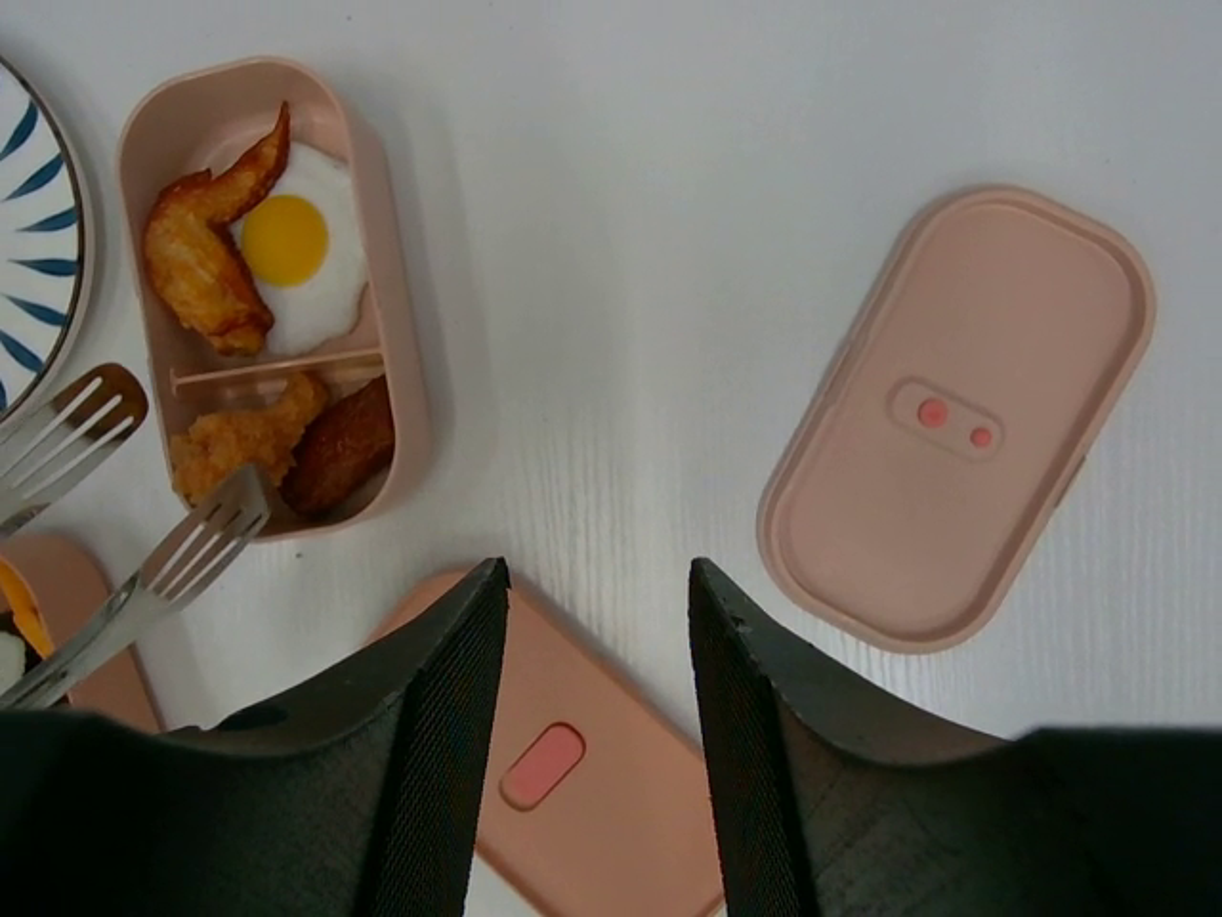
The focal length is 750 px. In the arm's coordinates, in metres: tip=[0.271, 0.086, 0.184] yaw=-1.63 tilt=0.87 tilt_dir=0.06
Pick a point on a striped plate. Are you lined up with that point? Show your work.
Striped plate: at (44, 209)
Where the gripper would land, going straight down: (653, 510)
Error right in the image ~ -0.281 m
Error up in the image ~ 0.136 m
Image right, in the arm's axes = (cos(yaw), sin(yaw)) = (cos(-1.63), sin(-1.63)) = (-0.059, -0.998)
Image up, in the arm's axes = (-sin(yaw), cos(yaw)) = (0.998, -0.059)
Move = error right * image right + error up * image up = -0.281 * (-0.059, -0.998) + 0.136 * (0.998, -0.059) = (0.152, 0.272) m
Target = tip + move = (0.271, 0.086) + (0.152, 0.272) = (0.423, 0.358) m
Distance to move = sqrt(0.152**2 + 0.272**2) = 0.312 m
Lined up (within 0.02 m)? 0.312 >= 0.02, so no
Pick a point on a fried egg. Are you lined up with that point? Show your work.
Fried egg: at (298, 239)
Where the gripper would land, going straight down: (653, 510)
Error right in the image ~ -0.153 m
Error up in the image ~ 0.116 m
Image right, in the arm's axes = (cos(yaw), sin(yaw)) = (cos(-1.63), sin(-1.63)) = (-0.059, -0.998)
Image up, in the arm's axes = (-sin(yaw), cos(yaw)) = (0.998, -0.059)
Move = error right * image right + error up * image up = -0.153 * (-0.059, -0.998) + 0.116 * (0.998, -0.059) = (0.125, 0.146) m
Target = tip + move = (0.271, 0.086) + (0.125, 0.146) = (0.396, 0.232) m
Distance to move = sqrt(0.125**2 + 0.146**2) = 0.192 m
Lined up (within 0.02 m)? 0.192 >= 0.02, so no
